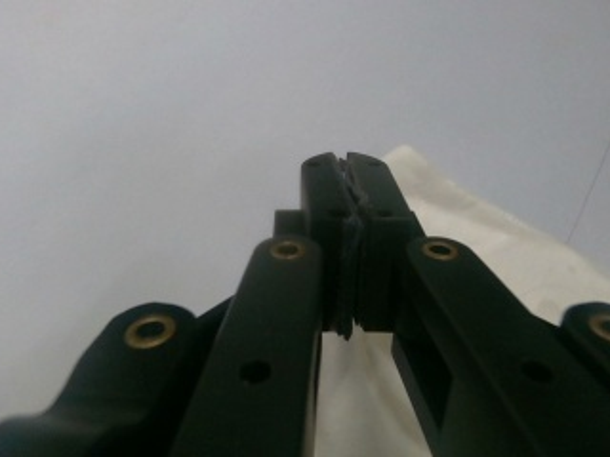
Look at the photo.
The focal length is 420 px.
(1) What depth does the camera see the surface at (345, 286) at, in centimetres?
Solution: 8.8cm
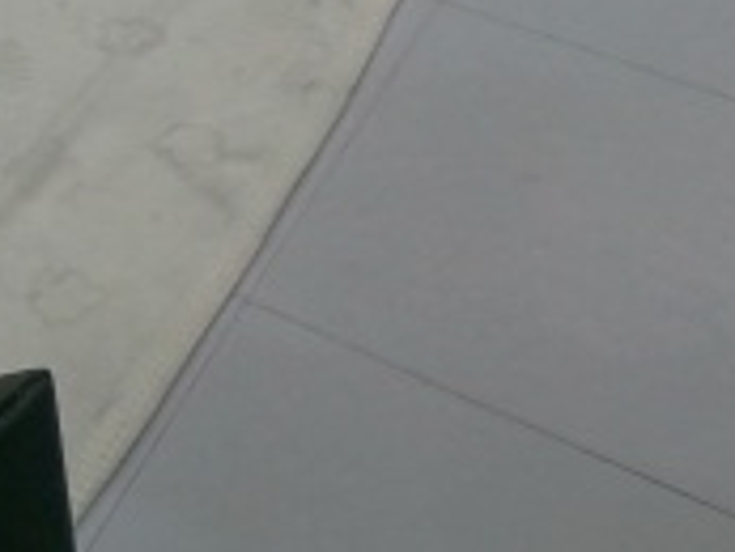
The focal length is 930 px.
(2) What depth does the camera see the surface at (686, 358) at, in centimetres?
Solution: 18.0cm
